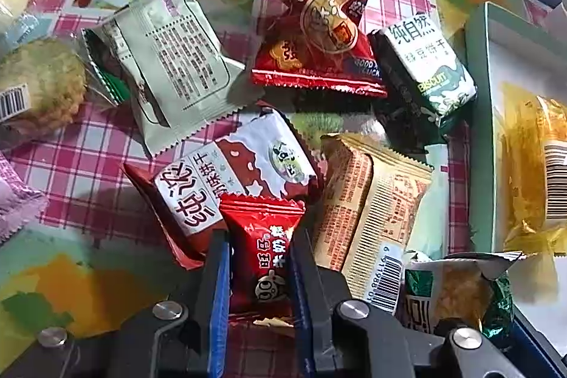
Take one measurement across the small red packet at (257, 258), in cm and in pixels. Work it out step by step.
Physical size ≈ 3.8 cm
Edge pixels: (254, 312), (262, 196)
Apparent size = sqrt((262 - 254)^2 + (312 - 196)^2) = 116 px
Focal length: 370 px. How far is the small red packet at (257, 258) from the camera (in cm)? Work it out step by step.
Depth = focal length * physical size / apparent size = 370 * 3.8 / 116 = 12.1 cm
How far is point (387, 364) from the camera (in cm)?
6.0
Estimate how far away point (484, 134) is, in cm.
18.7
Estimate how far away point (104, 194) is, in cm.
17.2
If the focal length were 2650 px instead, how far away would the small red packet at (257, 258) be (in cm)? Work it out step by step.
Depth = focal length * physical size / apparent size = 2650 * 3.8 / 116 = 86.8 cm
